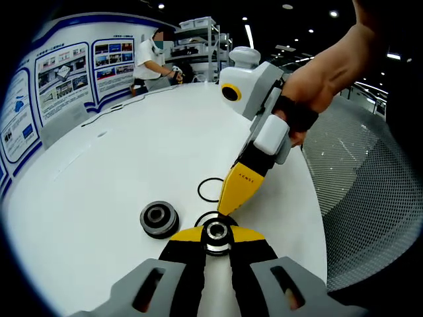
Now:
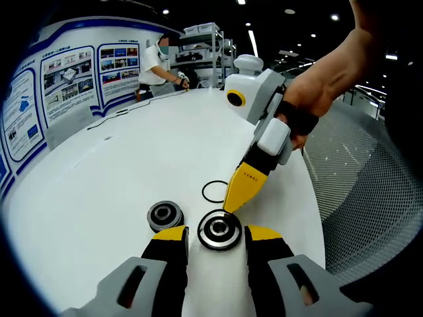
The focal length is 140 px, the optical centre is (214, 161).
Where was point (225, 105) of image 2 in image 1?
[220, 100]
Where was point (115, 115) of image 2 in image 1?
[109, 111]
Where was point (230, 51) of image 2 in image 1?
[227, 45]
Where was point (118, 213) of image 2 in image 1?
[111, 214]
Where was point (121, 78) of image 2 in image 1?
[116, 74]
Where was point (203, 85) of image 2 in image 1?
[199, 79]
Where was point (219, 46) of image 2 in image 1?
[215, 40]
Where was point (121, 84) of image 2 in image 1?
[116, 80]
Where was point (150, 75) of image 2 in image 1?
[144, 70]
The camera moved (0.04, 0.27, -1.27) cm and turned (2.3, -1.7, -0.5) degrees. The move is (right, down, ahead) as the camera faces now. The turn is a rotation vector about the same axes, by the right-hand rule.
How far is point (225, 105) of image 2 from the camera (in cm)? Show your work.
Same point in image 1: (220, 100)
Lens distortion: too large to triangulate
Estimated depth ≈ 65.4 cm
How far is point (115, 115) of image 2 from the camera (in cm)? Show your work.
Same point in image 1: (109, 111)
Lens distortion: too large to triangulate
Estimated depth ≈ 71.1 cm
